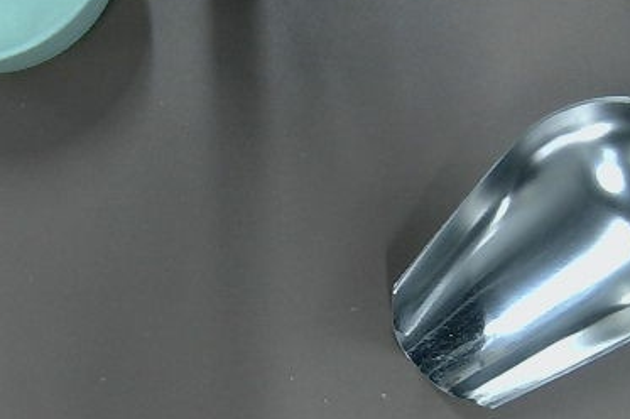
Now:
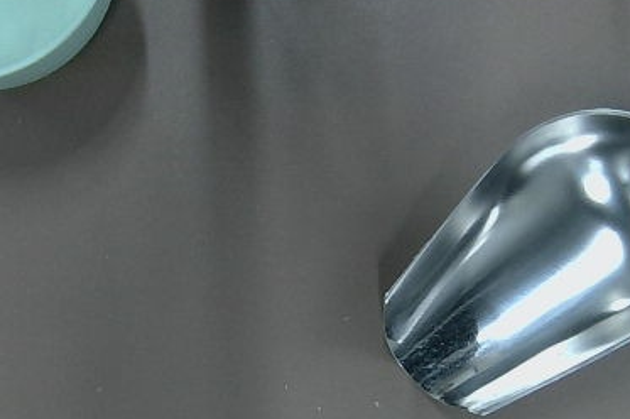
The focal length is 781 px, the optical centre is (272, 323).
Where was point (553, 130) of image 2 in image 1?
[566, 118]
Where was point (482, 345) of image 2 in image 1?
[490, 337]
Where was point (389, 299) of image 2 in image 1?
[397, 290]
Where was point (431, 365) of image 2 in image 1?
[439, 357]
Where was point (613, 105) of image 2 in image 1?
[629, 93]
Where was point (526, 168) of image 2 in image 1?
[538, 156]
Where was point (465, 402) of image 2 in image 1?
[473, 395]
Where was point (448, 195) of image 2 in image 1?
[459, 183]
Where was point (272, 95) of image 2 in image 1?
[280, 81]
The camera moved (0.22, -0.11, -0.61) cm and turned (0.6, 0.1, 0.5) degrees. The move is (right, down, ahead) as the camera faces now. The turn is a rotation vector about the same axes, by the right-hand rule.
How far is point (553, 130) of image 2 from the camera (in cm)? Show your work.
In image 1: (566, 118)
Lens distortion: small
Corrected for the turn = (566, 118) rotated by (-0.6, -0.1, -0.5) degrees = (562, 124)
Parallax in x = 562 - 553 = 9 px, too small to triangulate
Depth ≈ 33.9 cm
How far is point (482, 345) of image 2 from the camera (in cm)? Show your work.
In image 1: (490, 337)
Lens distortion: small
Corrected for the turn = (490, 337) rotated by (-0.6, -0.1, -0.5) degrees = (489, 343)
Parallax in x = 489 - 482 = 7 px, too small to triangulate
Depth ≈ 35.1 cm
